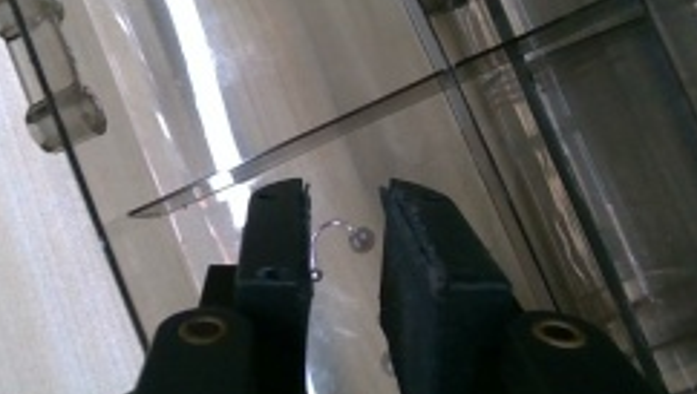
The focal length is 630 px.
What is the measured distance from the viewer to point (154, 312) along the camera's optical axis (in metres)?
0.158

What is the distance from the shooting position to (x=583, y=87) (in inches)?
6.33

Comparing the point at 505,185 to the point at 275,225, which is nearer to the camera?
the point at 275,225

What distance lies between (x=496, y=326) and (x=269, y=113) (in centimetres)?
10.1

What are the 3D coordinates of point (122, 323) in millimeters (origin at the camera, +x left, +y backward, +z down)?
(59, -158, 33)

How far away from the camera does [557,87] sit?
16.1 centimetres

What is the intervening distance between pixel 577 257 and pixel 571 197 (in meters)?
0.015

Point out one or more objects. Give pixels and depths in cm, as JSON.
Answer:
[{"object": "small earring", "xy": [335, 231], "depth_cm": 15.9}]

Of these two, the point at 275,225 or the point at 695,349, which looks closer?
the point at 275,225

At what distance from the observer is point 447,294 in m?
0.072

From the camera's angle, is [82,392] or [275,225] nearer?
[275,225]

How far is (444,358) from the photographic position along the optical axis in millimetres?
73

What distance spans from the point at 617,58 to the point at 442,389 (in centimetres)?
11.7

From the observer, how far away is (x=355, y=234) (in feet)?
0.521

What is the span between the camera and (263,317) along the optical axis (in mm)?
74

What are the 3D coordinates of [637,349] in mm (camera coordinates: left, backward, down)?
(-69, -160, 37)

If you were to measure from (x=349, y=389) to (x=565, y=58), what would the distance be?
9.8cm

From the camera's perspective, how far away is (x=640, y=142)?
0.528 ft
